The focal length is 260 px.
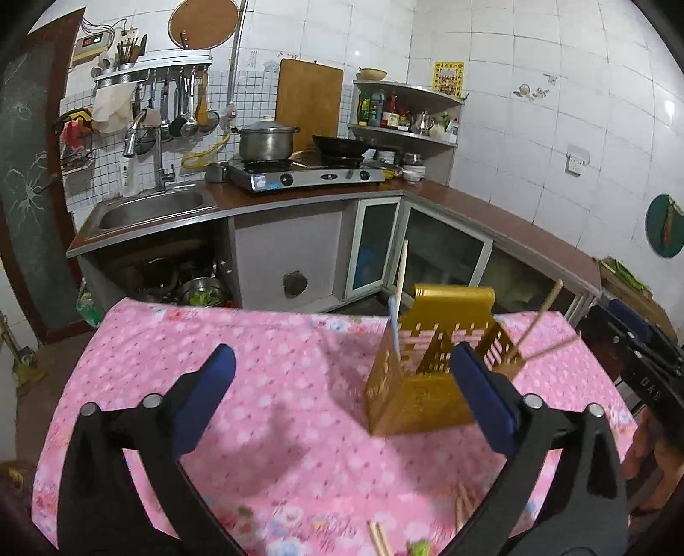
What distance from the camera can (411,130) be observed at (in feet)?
4.848

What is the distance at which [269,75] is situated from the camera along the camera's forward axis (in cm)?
109.5

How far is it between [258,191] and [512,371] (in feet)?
3.100

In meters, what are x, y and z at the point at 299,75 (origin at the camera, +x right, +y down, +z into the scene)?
(-0.242, -1.118, 1.175)

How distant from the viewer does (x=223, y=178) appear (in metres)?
1.132

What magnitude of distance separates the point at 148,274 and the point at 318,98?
1345 mm

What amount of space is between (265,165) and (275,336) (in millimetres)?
870

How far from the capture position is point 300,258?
47.68 inches

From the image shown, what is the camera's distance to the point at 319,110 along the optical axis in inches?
53.96

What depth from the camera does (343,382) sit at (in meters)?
0.331

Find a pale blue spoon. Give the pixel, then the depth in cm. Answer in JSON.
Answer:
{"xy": [395, 329], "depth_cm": 24.6}

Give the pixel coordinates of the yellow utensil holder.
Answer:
(432, 368)

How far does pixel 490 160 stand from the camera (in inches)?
54.51

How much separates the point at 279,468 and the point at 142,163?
1.353 metres

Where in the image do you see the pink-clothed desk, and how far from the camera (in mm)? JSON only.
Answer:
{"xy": [257, 385], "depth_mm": 307}

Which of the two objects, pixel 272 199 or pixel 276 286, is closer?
pixel 272 199

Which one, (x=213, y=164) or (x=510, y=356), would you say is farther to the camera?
(x=213, y=164)

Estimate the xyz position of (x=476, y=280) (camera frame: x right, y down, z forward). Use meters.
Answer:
(0.626, 0.035, 1.123)

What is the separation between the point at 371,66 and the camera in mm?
1413

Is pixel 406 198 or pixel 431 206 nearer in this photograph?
pixel 431 206
